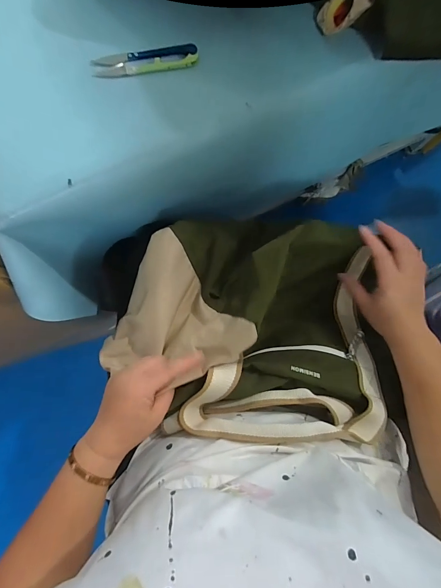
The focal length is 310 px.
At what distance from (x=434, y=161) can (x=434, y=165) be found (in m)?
0.013

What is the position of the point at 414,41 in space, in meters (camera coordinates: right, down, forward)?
(0.201, -0.262, 0.324)

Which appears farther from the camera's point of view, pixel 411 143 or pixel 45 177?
pixel 411 143

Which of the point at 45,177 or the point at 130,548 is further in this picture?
the point at 45,177

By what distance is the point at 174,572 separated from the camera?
195 mm

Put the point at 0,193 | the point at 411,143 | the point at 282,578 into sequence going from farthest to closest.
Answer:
the point at 411,143 > the point at 0,193 > the point at 282,578

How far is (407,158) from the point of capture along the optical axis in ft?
3.665

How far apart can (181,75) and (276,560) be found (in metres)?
0.455

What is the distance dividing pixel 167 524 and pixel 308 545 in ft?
0.317

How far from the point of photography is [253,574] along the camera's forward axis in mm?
199

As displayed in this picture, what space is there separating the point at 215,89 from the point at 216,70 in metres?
0.019

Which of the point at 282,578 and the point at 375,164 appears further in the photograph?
the point at 375,164

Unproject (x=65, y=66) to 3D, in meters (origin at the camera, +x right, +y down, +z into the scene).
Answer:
(-0.173, -0.254, 0.349)

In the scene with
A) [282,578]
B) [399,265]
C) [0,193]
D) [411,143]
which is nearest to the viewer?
[282,578]

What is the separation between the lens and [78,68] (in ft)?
1.147

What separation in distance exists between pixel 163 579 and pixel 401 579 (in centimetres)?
14.4

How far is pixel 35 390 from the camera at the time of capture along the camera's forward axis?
1149mm

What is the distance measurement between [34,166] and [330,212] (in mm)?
1034

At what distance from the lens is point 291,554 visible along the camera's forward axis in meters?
0.205

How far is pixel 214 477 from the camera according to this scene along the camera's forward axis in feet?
0.970

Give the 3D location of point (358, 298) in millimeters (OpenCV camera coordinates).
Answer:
(188, 6, 426)

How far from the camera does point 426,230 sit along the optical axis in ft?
3.801

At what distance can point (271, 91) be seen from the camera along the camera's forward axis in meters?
0.361
